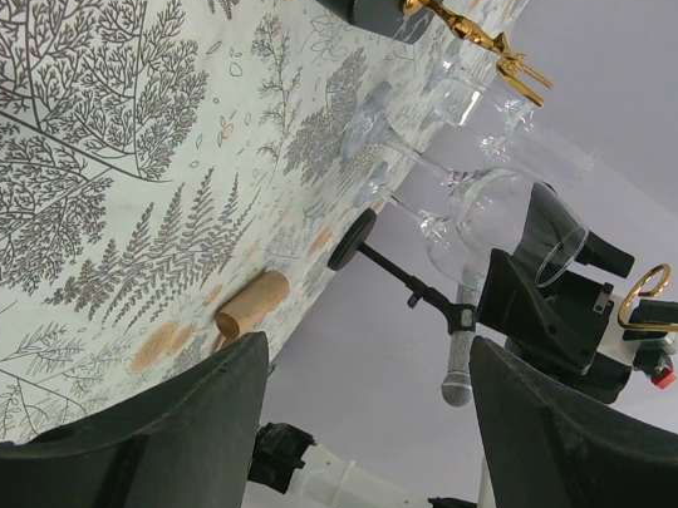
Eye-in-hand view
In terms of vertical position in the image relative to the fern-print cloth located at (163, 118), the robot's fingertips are further down.
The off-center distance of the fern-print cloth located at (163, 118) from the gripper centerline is 7 centimeters left.
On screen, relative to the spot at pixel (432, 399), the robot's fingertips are higher.
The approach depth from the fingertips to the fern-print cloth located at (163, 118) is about 7 centimeters.
